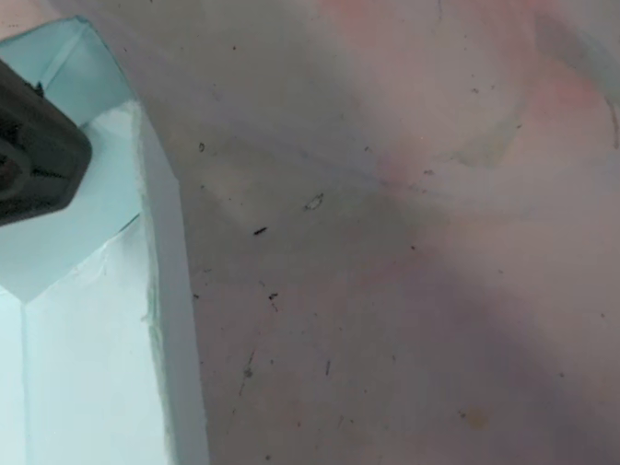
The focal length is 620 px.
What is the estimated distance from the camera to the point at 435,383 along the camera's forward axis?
0.223 metres

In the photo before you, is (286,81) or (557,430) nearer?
(557,430)

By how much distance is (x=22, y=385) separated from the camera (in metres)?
0.204

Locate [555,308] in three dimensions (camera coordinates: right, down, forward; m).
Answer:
(0.077, 0.024, 0.234)

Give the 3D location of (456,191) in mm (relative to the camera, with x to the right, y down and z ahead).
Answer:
(49, -13, 244)

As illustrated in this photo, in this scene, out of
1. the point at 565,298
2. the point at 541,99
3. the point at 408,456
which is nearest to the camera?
the point at 408,456

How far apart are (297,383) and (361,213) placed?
2.47 inches

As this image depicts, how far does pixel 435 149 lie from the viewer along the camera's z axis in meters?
0.249

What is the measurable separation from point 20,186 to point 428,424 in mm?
158

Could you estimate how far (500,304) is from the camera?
0.765 feet

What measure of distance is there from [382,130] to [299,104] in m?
0.032

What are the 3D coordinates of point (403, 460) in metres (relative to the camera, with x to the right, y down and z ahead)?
(0.027, 0.069, 0.215)

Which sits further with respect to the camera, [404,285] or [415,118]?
[415,118]

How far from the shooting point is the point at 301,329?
0.225 m

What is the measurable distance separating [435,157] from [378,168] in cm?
2.0

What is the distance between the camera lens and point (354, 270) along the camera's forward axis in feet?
0.764

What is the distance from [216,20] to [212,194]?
2.89 inches

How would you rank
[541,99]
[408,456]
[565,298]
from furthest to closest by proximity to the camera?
[541,99], [565,298], [408,456]

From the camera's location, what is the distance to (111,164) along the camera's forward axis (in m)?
0.120

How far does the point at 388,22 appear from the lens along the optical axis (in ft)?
0.868

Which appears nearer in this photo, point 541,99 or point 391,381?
point 391,381

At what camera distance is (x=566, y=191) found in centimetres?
24.7

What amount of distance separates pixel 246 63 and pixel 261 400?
0.124 m
